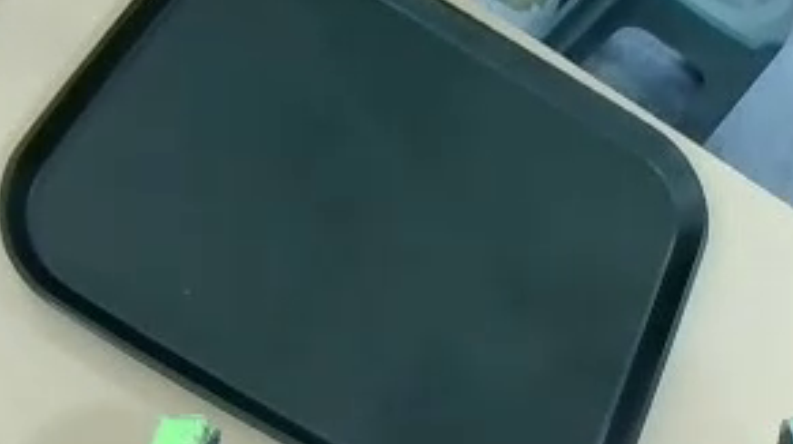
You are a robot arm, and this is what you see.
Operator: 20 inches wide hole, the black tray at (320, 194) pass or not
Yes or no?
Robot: yes
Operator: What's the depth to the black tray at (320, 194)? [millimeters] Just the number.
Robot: 498
